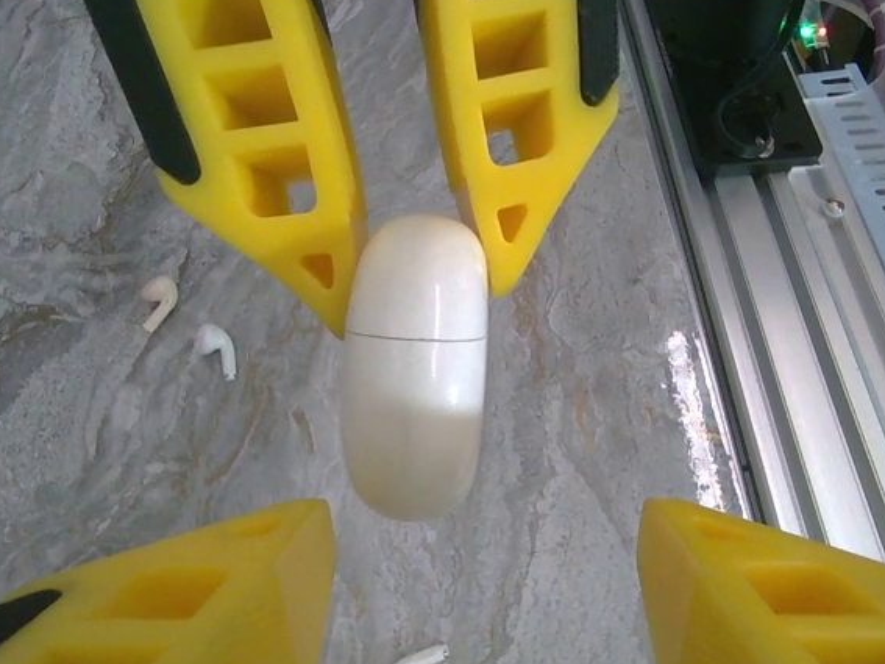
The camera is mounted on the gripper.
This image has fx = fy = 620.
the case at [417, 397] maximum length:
0.04 m
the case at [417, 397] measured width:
0.02 m
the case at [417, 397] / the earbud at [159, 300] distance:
0.29 m
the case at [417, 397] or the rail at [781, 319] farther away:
the rail
